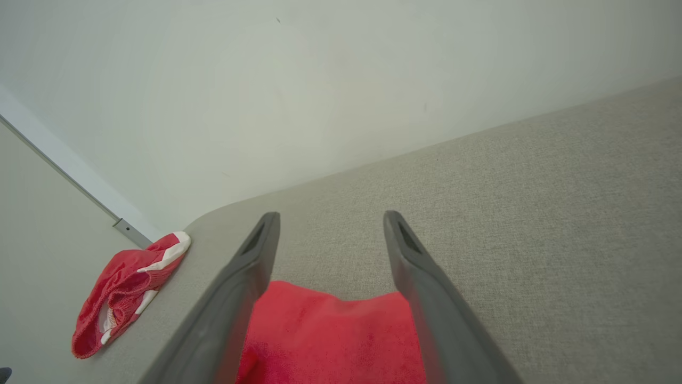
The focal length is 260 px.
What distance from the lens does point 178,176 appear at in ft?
2.622

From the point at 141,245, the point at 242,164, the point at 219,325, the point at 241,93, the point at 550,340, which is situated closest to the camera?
the point at 219,325

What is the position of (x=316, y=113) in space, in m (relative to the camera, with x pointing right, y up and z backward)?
(-0.050, 0.155, -0.536)

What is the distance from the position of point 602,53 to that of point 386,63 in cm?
30.6

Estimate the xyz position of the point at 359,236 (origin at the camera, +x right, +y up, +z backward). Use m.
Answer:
(0.019, -0.048, -0.264)

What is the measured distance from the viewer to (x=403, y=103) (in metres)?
0.473

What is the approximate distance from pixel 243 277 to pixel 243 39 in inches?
20.92

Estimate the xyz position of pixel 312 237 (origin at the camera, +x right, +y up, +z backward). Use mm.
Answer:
(-32, -56, -300)

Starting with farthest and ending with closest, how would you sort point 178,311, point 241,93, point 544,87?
point 241,93, point 544,87, point 178,311

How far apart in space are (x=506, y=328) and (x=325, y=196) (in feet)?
0.843

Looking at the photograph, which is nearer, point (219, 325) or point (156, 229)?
point (219, 325)

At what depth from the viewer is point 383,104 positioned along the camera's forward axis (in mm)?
486

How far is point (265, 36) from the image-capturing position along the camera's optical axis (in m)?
0.466

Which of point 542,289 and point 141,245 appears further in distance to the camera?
point 141,245

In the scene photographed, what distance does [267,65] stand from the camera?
0.501 meters

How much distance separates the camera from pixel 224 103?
0.587 meters

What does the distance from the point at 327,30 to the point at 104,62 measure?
1.926 feet

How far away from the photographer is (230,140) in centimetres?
64.8

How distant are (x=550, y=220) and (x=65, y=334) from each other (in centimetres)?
127.2

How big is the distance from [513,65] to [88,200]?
130.6 centimetres

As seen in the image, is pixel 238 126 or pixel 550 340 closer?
pixel 550 340

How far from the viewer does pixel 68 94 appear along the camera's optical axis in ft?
2.376

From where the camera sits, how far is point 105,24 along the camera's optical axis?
0.550 metres
